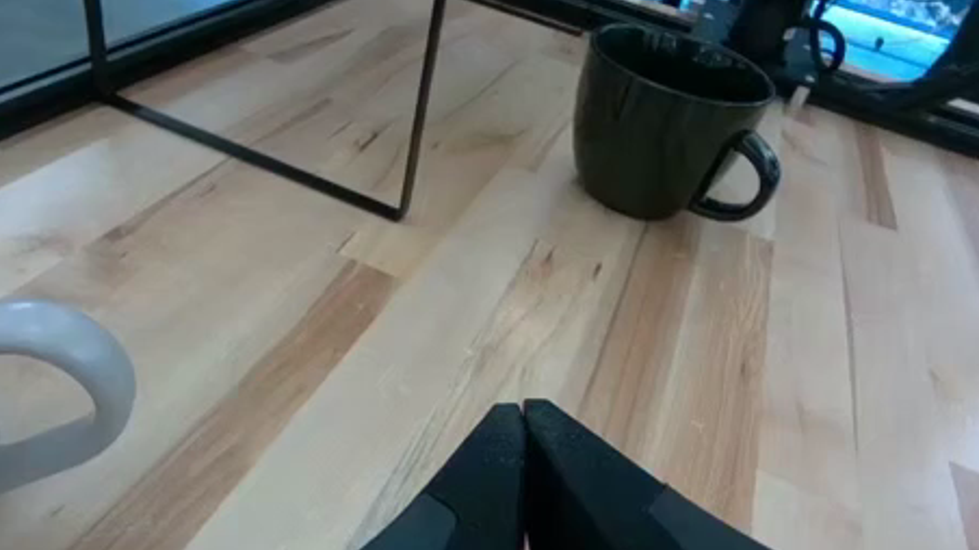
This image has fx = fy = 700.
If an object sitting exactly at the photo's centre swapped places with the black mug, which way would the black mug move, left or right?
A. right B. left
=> B
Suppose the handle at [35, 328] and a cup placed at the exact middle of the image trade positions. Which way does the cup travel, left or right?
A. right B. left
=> B
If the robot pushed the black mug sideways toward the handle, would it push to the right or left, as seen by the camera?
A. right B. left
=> B
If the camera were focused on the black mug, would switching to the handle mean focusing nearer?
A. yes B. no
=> A
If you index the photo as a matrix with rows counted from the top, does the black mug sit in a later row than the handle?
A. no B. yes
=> A
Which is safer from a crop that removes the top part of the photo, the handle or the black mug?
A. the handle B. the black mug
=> A
